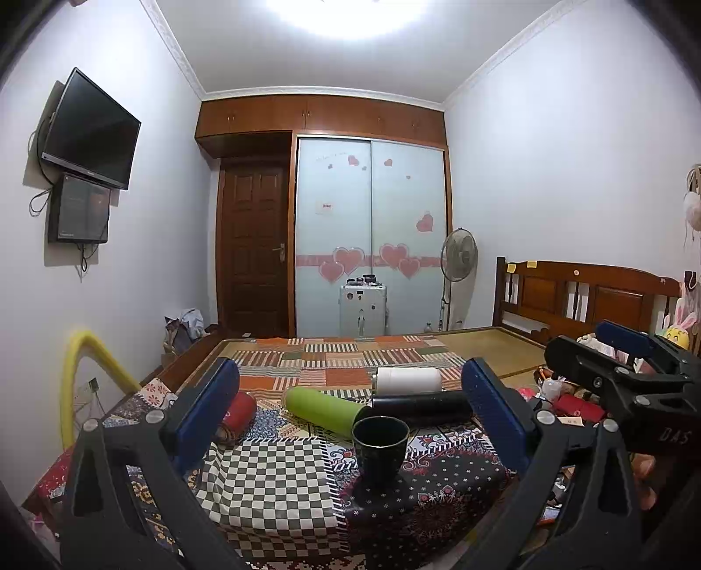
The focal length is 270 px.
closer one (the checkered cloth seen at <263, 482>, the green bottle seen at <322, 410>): the checkered cloth
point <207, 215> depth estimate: 2.7 meters
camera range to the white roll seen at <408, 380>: 0.5 meters
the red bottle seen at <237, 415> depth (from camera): 0.4 meters
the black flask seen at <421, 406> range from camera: 0.4 meters
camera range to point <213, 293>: 2.8 meters
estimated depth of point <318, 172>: 2.3 meters
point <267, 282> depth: 2.9 meters
